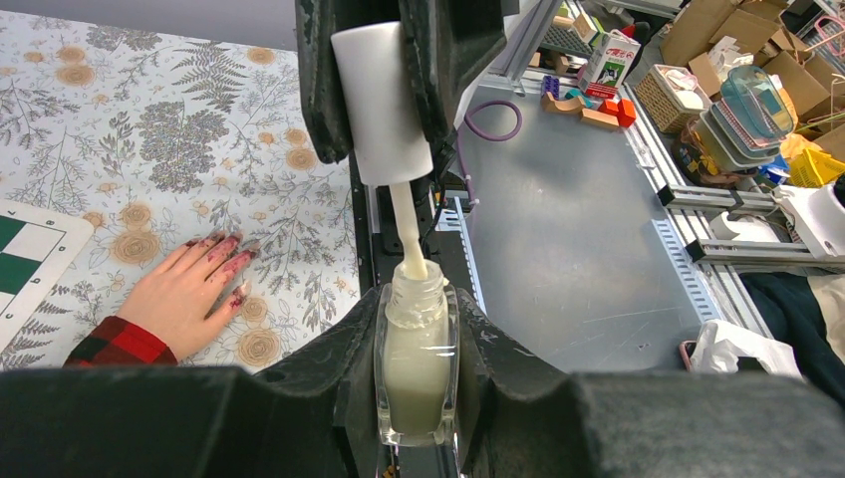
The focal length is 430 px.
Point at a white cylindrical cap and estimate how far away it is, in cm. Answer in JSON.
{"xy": [384, 99], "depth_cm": 8.3}
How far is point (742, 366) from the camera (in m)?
0.51
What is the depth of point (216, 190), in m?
0.52
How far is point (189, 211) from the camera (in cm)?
49.0
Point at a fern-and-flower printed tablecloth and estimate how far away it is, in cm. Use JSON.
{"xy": [149, 128], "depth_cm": 53.5}
